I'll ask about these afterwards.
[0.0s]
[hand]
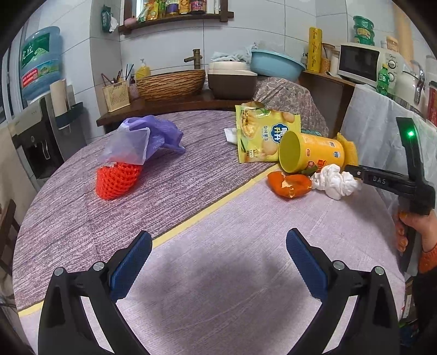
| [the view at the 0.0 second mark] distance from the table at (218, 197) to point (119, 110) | 82.4 centimetres. |
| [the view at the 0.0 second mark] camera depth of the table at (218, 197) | 23.3 centimetres. |
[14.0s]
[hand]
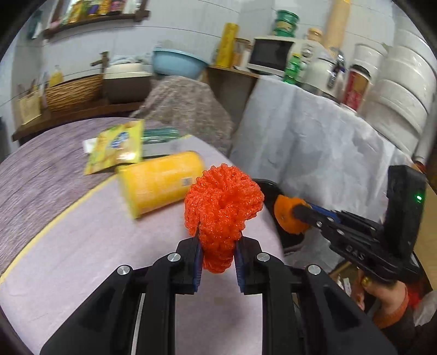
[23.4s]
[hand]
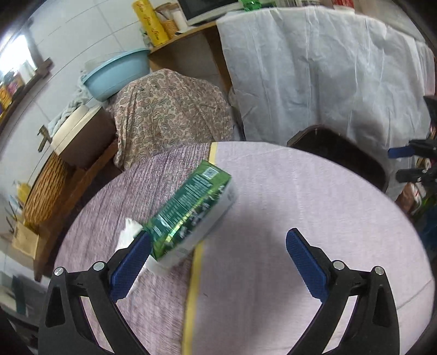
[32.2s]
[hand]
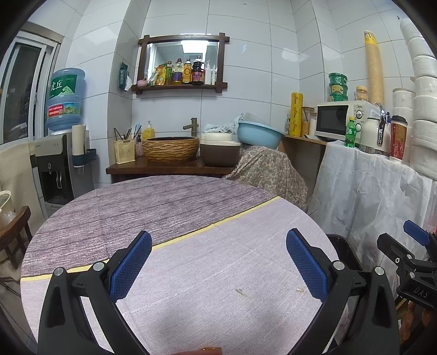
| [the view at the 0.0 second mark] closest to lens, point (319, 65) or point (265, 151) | Point (265, 151). |
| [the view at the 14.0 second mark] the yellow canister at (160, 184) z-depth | 19.0 centimetres. |
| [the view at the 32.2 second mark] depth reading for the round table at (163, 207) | 45.0 centimetres. |
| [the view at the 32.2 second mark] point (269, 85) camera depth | 122.3 centimetres. |
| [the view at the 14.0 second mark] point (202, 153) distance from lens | 36.9 centimetres. |
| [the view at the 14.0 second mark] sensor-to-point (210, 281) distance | 16.4 centimetres. |
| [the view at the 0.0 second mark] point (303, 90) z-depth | 69.4 centimetres. |
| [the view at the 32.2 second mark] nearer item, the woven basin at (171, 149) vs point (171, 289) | Point (171, 289). |
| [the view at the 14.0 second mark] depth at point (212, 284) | 16.2 centimetres. |
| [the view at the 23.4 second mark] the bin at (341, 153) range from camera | 41.5 centimetres. |
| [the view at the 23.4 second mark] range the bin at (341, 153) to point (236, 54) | 48.2 centimetres. |
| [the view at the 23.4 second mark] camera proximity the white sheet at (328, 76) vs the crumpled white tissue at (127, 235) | The crumpled white tissue. |
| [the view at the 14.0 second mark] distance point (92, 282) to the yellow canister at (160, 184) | 14.6 centimetres. |
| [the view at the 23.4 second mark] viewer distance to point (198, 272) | 16.5 centimetres. |
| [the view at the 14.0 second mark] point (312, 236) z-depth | 51.1 centimetres. |
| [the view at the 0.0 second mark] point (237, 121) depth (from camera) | 28.4 centimetres. |
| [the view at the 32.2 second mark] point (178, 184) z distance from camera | 62.0 centimetres. |
